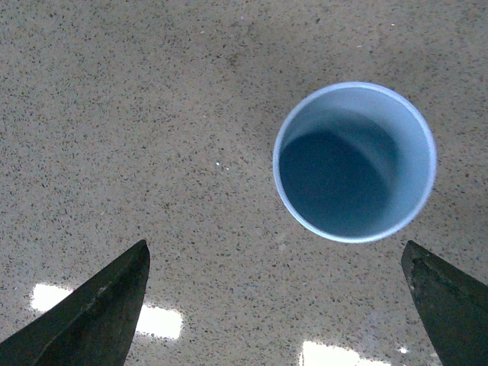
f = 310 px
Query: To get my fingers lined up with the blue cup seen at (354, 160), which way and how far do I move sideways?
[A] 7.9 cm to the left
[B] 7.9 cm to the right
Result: B
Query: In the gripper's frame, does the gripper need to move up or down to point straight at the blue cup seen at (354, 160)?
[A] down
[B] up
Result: A
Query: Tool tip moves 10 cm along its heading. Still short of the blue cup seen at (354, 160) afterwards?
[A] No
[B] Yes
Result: B
